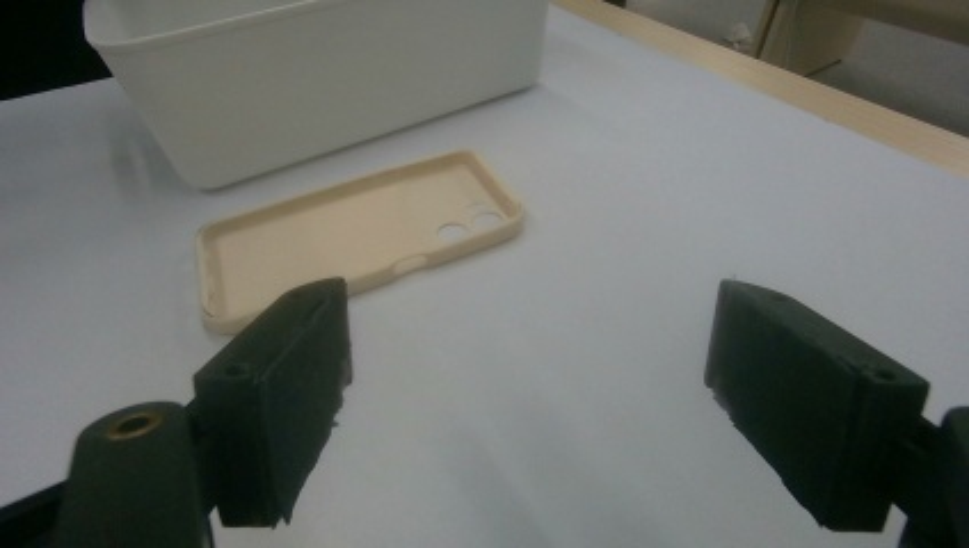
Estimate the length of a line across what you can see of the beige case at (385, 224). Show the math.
Physical size ~ 16.6 cm
Edge pixels: (202, 285), (504, 186)
Size in the image = sqrt((504 - 202)**2 + (285 - 186)**2) = 318 px
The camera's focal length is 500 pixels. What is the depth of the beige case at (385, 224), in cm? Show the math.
Distance = focal length * physical size / size in the image = 500 * 16.6 / 318 = 26.1 cm
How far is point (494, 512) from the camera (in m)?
0.171
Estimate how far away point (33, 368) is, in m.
0.220
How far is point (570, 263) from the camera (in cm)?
25.3
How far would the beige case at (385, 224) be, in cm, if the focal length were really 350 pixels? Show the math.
Distance = focal length * physical size / size in the image = 350 * 16.6 / 318 = 18.3 cm
